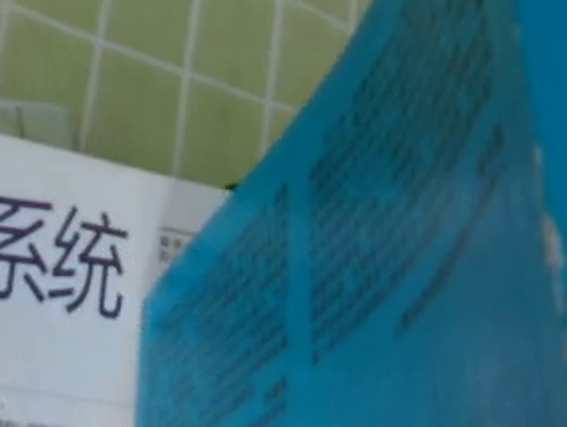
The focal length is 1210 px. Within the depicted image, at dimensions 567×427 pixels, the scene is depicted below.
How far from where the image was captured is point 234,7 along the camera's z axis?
18.90 inches

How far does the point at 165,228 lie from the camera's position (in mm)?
329

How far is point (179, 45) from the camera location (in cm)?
45.9

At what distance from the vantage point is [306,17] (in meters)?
0.500

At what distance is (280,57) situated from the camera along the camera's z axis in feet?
1.597

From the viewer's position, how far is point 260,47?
482mm

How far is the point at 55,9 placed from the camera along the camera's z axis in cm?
42.6

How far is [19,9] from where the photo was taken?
1.361 ft
